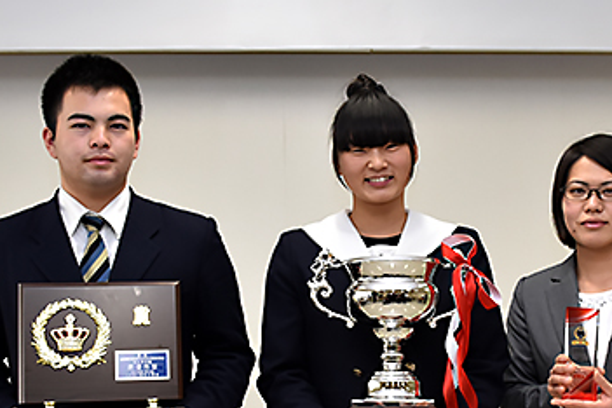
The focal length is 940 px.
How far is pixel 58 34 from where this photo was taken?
3125 mm

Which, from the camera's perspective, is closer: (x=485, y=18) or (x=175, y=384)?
(x=175, y=384)

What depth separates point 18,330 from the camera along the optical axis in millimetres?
1839

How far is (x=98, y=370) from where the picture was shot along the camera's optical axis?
1.86 metres

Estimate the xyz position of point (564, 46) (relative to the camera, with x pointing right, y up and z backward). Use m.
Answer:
(0.87, 0.53, -3.19)

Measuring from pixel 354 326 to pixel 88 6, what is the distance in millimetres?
1627

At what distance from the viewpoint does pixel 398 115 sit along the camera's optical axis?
2051 mm

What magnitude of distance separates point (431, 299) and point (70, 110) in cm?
86

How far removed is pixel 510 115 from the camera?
11.3ft

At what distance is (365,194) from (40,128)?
174 centimetres

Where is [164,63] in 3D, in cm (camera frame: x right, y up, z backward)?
(-50, 50, -335)

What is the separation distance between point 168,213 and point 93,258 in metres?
0.19

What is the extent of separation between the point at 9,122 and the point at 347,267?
1.84m

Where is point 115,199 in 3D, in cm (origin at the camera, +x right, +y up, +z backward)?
(-41, 1, -204)

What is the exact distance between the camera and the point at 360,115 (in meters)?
2.05

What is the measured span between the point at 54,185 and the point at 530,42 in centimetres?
174

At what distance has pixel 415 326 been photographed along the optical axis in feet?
6.79

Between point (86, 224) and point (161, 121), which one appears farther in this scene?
point (161, 121)

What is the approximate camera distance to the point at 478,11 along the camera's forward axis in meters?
3.18

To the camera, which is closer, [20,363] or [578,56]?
[20,363]

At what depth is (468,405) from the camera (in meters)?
1.99
